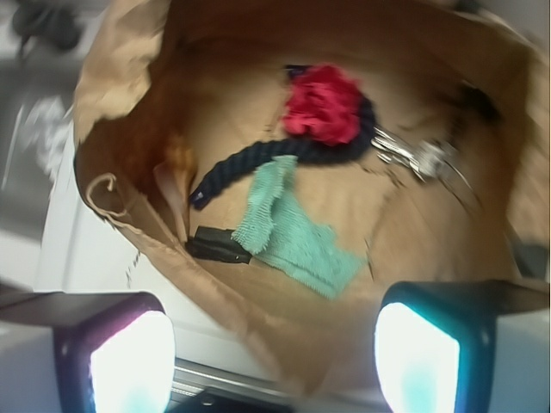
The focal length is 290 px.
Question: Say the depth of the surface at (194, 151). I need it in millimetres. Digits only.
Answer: 231

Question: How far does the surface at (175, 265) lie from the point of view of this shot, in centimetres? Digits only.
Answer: 10.3

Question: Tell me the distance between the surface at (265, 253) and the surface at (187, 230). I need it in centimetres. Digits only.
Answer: 6.5

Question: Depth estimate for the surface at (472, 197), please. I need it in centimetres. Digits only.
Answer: 21.5

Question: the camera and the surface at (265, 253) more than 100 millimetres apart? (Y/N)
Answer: Y

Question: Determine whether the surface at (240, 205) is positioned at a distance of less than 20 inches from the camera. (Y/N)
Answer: Y

